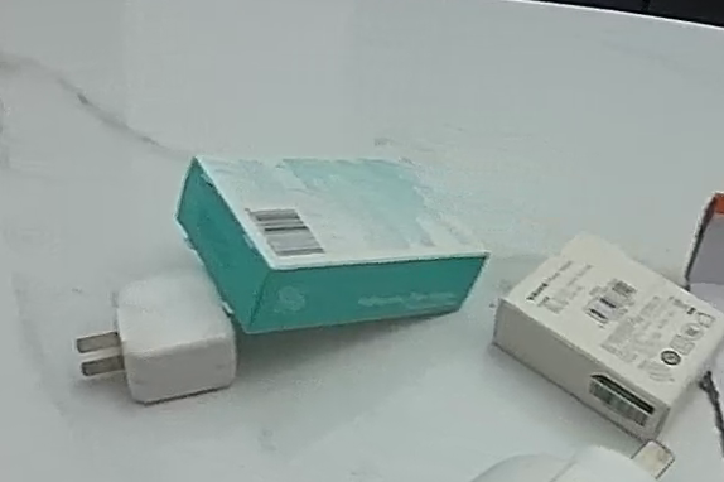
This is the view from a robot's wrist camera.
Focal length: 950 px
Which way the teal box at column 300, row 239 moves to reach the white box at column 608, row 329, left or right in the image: right.
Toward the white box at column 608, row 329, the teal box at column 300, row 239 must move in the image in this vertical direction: down.
